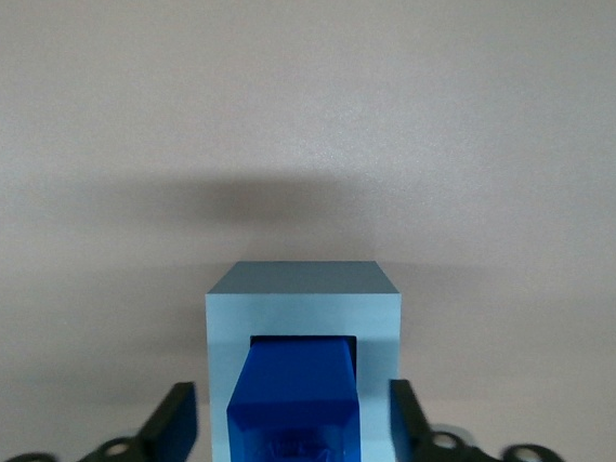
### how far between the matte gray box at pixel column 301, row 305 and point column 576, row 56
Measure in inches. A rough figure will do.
Straight line: 9 in.

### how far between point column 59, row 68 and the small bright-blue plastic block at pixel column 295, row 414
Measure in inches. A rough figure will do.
Straight line: 10 in.

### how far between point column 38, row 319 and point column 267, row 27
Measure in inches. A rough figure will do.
Straight line: 9 in.

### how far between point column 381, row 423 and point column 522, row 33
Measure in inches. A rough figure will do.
Straight line: 10 in.

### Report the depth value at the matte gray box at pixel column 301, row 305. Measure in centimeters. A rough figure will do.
19 cm, roughly.

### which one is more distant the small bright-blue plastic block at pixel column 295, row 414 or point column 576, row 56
It would be point column 576, row 56.

